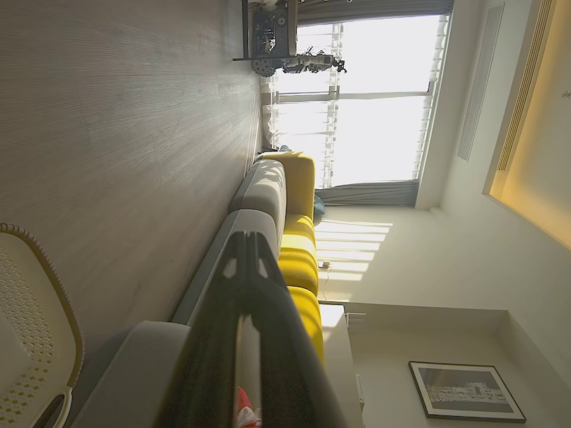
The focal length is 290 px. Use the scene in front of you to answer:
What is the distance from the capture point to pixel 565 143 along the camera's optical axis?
2.716 m

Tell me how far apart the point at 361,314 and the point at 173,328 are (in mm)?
2207

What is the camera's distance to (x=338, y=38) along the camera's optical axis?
3.623m

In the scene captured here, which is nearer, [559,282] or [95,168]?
[95,168]

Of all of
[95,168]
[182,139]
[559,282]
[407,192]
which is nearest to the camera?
[95,168]

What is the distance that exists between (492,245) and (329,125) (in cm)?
238.2

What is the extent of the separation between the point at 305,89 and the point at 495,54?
213.8 centimetres

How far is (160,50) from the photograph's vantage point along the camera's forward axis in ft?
3.292

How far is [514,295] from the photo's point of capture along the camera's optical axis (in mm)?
2863

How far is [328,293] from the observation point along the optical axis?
262.9cm

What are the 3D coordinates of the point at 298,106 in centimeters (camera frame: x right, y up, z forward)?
(17.5, 148.4, 397.4)

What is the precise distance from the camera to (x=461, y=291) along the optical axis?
2836 millimetres

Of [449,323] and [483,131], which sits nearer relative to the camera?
[449,323]

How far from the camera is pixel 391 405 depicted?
2068 millimetres

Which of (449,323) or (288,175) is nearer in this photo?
(449,323)

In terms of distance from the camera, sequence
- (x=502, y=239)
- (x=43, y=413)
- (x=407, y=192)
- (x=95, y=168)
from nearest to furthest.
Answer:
(x=43, y=413) → (x=95, y=168) → (x=502, y=239) → (x=407, y=192)

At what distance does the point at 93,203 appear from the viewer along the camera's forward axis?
66.8 cm

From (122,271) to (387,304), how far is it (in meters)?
2.306

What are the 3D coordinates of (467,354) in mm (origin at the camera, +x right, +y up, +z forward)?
(1490, -1157, 2518)

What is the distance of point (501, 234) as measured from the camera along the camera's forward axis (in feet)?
10.518

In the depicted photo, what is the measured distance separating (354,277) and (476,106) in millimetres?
2649

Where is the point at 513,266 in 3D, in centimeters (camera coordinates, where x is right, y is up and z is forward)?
(218.0, -49.9, 295.9)

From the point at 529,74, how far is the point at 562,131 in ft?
2.241
